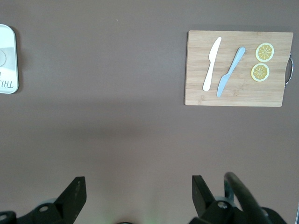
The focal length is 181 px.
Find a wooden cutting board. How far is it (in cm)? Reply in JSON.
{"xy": [233, 96], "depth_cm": 60.2}
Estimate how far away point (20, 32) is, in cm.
58.4
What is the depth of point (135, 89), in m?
0.612
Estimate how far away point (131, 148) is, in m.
0.649
